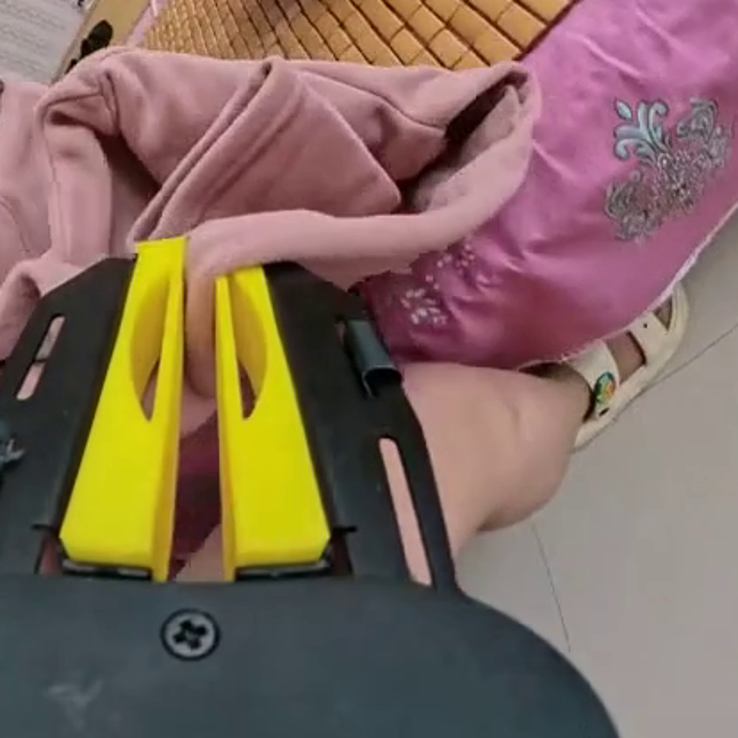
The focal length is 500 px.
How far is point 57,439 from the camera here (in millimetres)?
65

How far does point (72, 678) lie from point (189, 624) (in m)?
0.014

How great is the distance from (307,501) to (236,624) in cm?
2.3

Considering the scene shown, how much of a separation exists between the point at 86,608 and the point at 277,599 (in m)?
0.021

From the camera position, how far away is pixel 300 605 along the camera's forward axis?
0.056 m

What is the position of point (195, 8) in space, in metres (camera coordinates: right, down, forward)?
(-0.272, -0.631, 0.683)

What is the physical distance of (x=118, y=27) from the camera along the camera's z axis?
103.5 centimetres

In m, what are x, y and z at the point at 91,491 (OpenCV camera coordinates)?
(-0.037, 0.019, 0.063)

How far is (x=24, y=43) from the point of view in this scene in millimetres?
1446

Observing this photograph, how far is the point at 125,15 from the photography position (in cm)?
101.1

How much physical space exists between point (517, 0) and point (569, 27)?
0.052 meters

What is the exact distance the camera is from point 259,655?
2.00 inches

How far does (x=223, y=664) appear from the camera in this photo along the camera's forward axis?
0.160 ft

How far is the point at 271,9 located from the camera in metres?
0.510

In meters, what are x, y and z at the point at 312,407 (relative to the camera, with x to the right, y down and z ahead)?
(-0.009, 0.006, 0.083)

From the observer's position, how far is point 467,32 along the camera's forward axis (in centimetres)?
32.0
